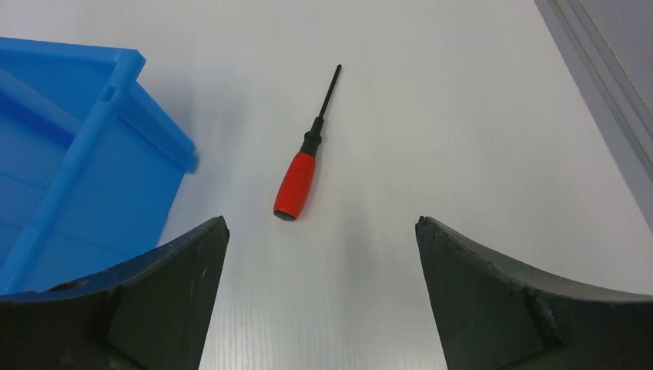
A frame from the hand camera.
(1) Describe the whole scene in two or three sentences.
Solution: A screwdriver with a red and black handle lies on a plain, pale surface. Part of a blue plastic bin is visible on the left, and a grey strip runs along the upper right edge. Two dark gripper fingers reach in from the bottom corners.
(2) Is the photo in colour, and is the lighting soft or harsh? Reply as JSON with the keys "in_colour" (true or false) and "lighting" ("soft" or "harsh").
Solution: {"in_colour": true, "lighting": "soft"}
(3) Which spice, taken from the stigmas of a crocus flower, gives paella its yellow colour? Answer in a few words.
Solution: Saffron
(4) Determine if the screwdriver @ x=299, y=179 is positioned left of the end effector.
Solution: yes
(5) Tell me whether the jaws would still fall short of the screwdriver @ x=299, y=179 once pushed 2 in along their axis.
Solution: yes
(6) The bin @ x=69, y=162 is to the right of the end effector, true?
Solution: no
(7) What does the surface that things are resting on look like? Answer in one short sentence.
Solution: It is a smooth, plain, light grey surface.
